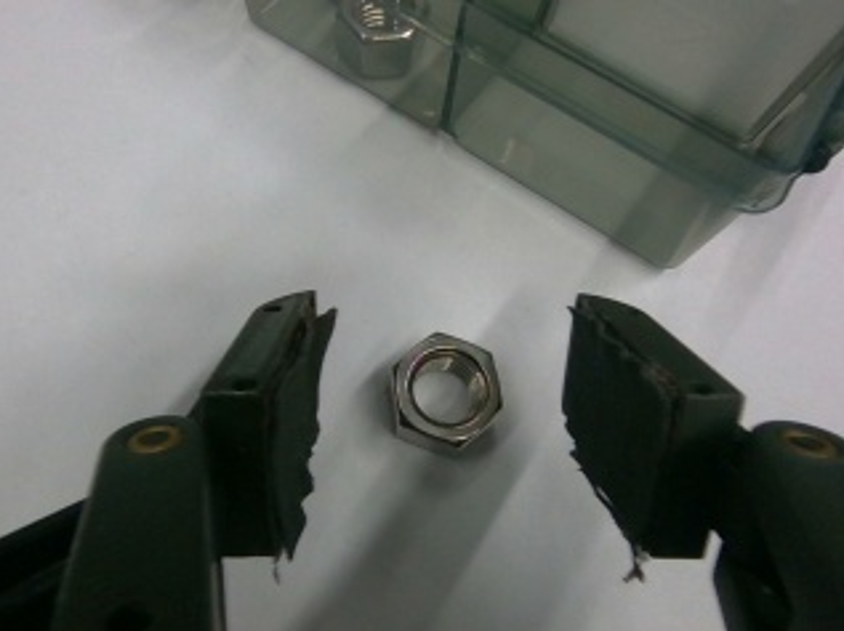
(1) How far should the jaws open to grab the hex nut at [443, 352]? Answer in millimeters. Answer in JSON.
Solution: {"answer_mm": 20}
